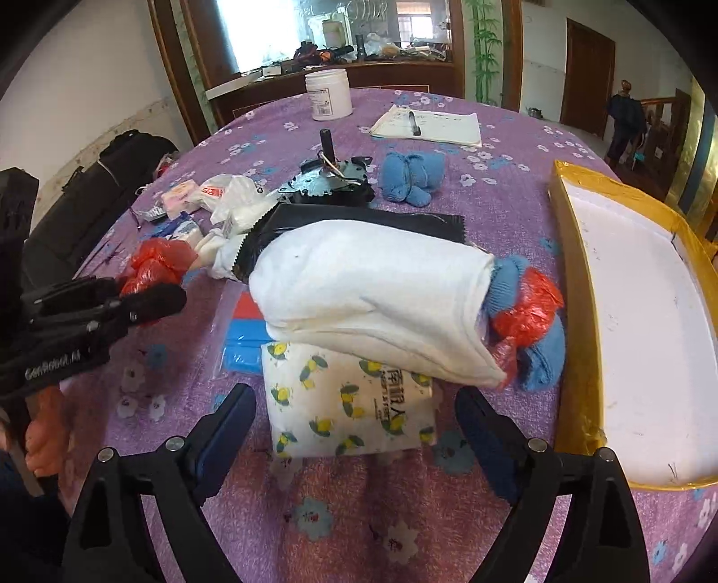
Input: Next, the distance between the surface at (395,93) and the surface at (255,132).
Output: 33.8 centimetres
Input: The surface at (206,210) or the surface at (283,80): which one is farther away from the camera?
Output: The surface at (283,80)
Input: Give the depth of the surface at (128,320) relative to the camera.
Output: 10.9 centimetres
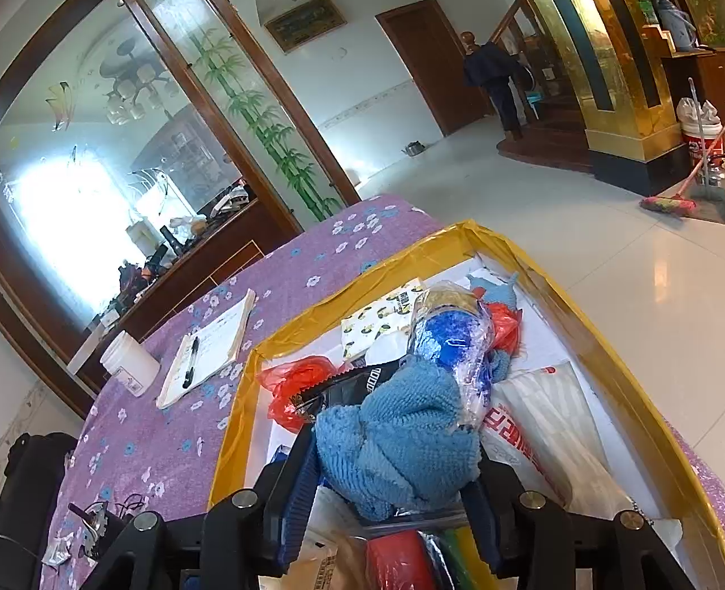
Input: Next, the distance between the surface at (512,68) and the surface at (621,179).
Output: 144.1 centimetres
Input: The surface at (401,395) or the surface at (621,179): which one is farther away from the camera?
Output: The surface at (621,179)
Input: Give the depth of the surface at (522,225) relative to the camera.
Output: 176.6 centimetres
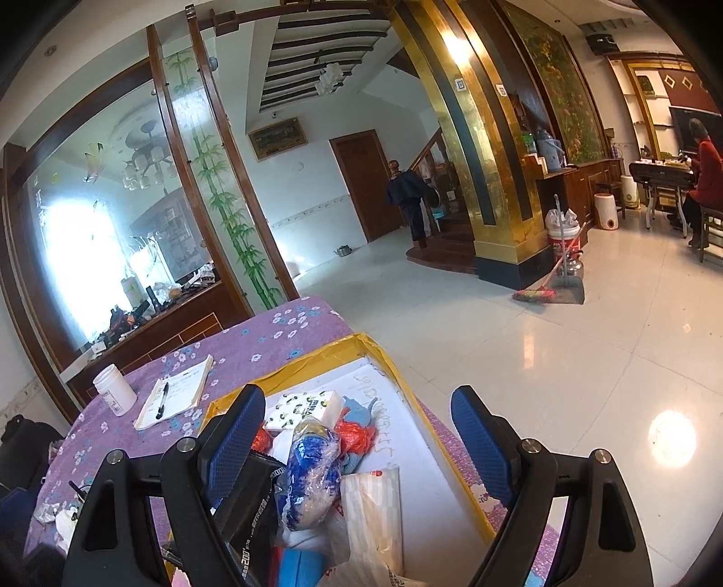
Input: Next, the distance between the surface at (283,200) and the surface at (167,158).
Output: 340.4 centimetres
Input: The surface at (267,91) or the surface at (275,429): which one is farther away from the camera?
Output: The surface at (267,91)
Input: Give the depth of the surface at (167,158) relative to the camera.
Output: 101.8 centimetres
